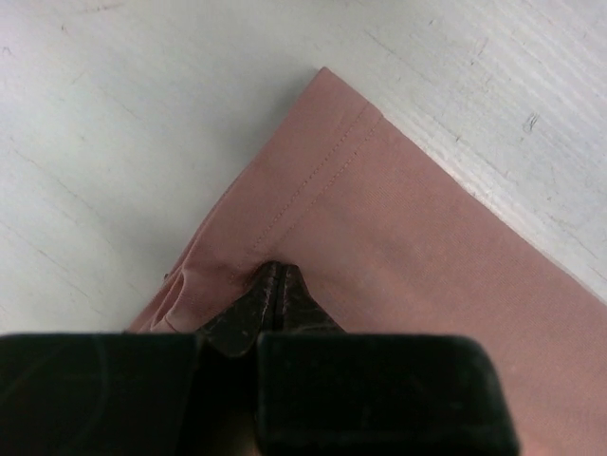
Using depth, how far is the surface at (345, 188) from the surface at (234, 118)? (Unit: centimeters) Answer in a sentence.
The direct distance between the surface at (345, 188) and the surface at (234, 118) works out to 5.0 cm.
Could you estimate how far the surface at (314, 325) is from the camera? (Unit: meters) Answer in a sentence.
From where the picture was taken, the surface at (314, 325) is about 0.086 m away.
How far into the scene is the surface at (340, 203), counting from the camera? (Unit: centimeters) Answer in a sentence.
Relative to the camera, the surface at (340, 203) sits at a depth of 14.3 cm.
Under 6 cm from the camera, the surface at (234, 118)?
no
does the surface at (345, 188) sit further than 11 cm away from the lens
yes
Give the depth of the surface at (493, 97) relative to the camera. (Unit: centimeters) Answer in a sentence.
The range from the camera to the surface at (493, 97) is 13.3 cm.
